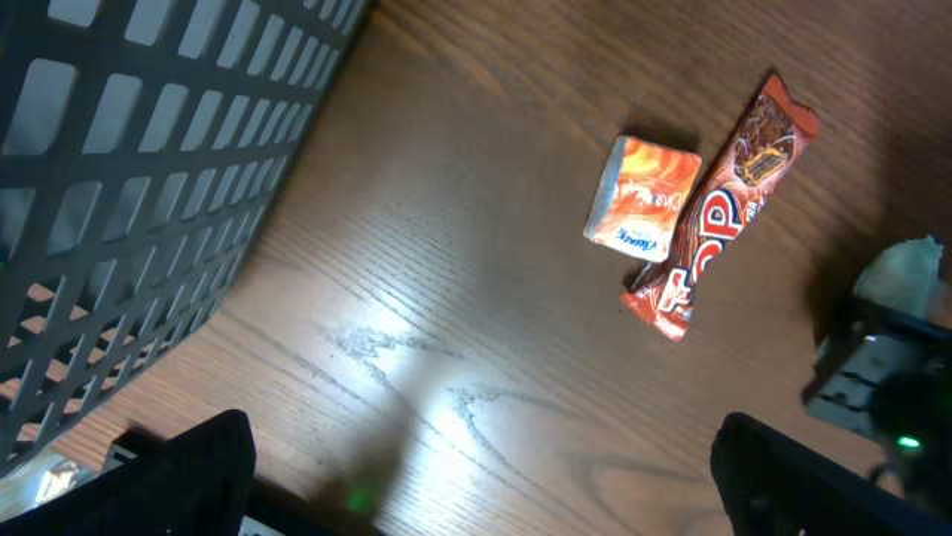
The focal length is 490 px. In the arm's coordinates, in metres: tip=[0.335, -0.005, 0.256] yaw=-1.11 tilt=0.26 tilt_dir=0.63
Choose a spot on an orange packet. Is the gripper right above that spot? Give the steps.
Orange packet: at (649, 173)
Spot straight below the gripper: (494, 240)
Error right in the image ≈ 0.100 m
Error up in the image ≈ 0.050 m
Image right, in the arm's axes = (cos(yaw), sin(yaw)) = (cos(-1.11), sin(-1.11)) = (0.445, -0.896)
Image up, in the arm's axes = (-sin(yaw), cos(yaw)) = (0.896, 0.445)
Move = error right × image right + error up × image up = 0.100 × (0.445, -0.896) + 0.050 × (0.896, 0.445) = (0.089, -0.067) m
New position = tip + move = (0.335, -0.005) + (0.089, -0.067) = (0.424, -0.072) m
Length of the move = √(0.089² + (-0.067)²) = 0.111 m
Lined up (within 0.02 m)? 0.111 ≥ 0.02, so no
